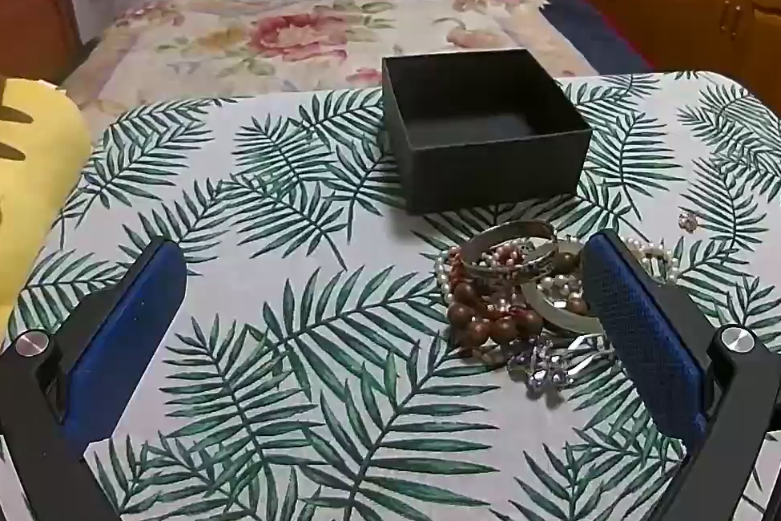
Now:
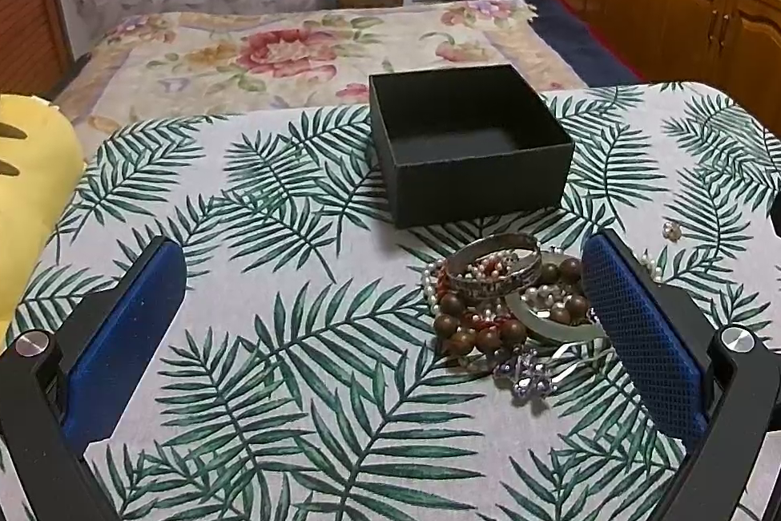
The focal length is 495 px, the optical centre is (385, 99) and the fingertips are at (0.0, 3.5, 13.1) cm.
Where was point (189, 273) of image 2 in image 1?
[196, 260]
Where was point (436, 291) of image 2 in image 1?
[449, 279]
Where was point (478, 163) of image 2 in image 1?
[494, 148]
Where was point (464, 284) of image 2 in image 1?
[479, 272]
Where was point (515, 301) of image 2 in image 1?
[531, 291]
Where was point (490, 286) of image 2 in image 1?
[506, 274]
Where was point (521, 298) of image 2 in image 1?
[537, 287]
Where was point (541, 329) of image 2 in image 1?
[557, 319]
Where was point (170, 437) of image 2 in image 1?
[174, 428]
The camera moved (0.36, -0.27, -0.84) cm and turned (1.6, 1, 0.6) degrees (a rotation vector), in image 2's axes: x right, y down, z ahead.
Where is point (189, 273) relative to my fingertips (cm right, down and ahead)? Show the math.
Same point in image 1: (196, 260)
Lens distortion: too large to triangulate
Depth by eye: about 29.6 cm
Right of the camera: about -13.0 cm
Down from the camera: about 11.6 cm
Offset = (right, down, depth) - fingertips = (-13.0, 11.6, 29.6) - (0.0, 3.5, 13.1) = (-13.0, 8.1, 16.5) cm
Between the fingers? no
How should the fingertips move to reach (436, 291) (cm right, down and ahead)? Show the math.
Same point in image 1: (449, 279)
Lens distortion: small
Corrected for the turn = (449, 279) rotated by (-1.6, -1, -0.6) degrees = (443, 294)
Disparity in x = 443 - 436 = 7 px, too small to triangulate
Depth by eye: about 27.9 cm
Right of the camera: about 3.0 cm
Down from the camera: about 11.5 cm
Offset = (right, down, depth) - fingertips = (3.0, 11.5, 27.9) - (0.0, 3.5, 13.1) = (3.0, 8.0, 14.8) cm
Between the fingers? no
